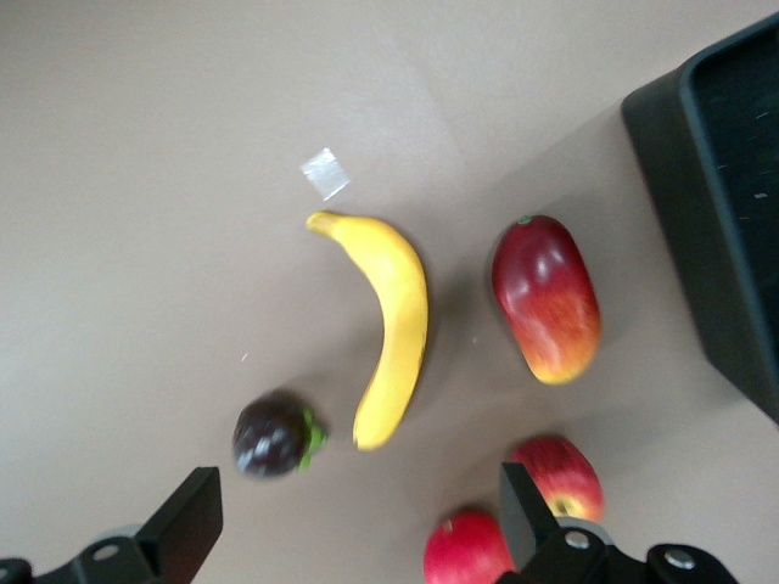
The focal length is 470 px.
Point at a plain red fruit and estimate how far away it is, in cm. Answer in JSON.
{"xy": [469, 550], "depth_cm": 36.9}
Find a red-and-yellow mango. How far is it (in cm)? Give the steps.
Location: (548, 298)
Endpoints: (513, 225), (583, 370)
Size in the image = sqrt((583 - 513)^2 + (370 - 225)^2) = 161 px
Actual size: about 11.2 cm
Depth = focal length * actual size / size in the image = 470 * 11.2 / 161 = 32.7 cm
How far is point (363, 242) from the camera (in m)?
0.328
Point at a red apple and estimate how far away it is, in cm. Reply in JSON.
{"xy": [560, 473], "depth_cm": 33.9}
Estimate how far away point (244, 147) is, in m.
0.341
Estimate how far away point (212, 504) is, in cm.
14.4
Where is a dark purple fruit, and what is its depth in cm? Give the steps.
Location: (270, 433)
Endpoints: (233, 456), (314, 415)
Size in the image = sqrt((314 - 233)^2 + (456 - 415)^2) = 91 px
Actual size: about 7.0 cm
Depth = focal length * actual size / size in the image = 470 * 7.0 / 91 = 36.2 cm
